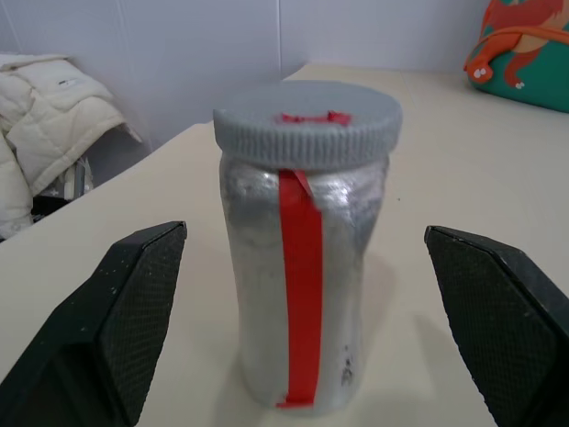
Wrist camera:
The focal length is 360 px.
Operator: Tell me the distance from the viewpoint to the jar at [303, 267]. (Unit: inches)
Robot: 3.6 in.
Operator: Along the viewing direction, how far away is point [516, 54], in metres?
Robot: 0.453 m.
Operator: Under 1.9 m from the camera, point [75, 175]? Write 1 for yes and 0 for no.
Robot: 1
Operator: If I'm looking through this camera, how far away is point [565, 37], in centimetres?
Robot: 41.4 cm.
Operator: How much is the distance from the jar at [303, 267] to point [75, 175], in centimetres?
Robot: 87.2 cm.
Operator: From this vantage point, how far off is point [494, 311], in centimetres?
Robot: 7.3 cm.
